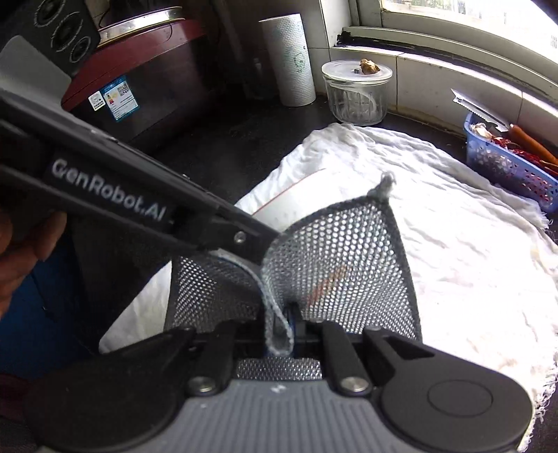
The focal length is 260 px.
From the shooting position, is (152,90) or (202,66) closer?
(152,90)

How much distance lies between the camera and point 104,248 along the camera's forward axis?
1.002ft

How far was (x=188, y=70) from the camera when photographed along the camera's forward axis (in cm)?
37.1

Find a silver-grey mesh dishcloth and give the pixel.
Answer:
[342, 264]

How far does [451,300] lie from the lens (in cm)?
17.2

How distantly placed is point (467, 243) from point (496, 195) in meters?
0.088

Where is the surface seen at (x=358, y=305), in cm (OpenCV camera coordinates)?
(3.7, 2.7, 11.3)

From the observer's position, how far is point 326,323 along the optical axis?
9.5 cm

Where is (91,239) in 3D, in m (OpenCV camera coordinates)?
(-0.290, -0.010, 0.328)

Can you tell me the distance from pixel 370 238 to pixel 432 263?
0.132 m

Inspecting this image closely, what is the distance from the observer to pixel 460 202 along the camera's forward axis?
0.223 m

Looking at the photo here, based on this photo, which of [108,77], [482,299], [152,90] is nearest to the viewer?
[482,299]

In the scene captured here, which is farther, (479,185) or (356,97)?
(356,97)

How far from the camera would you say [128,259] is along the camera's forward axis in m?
0.279

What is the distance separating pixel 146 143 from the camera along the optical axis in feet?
1.288

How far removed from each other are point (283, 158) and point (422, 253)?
0.213m

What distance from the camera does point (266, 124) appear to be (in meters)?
0.406
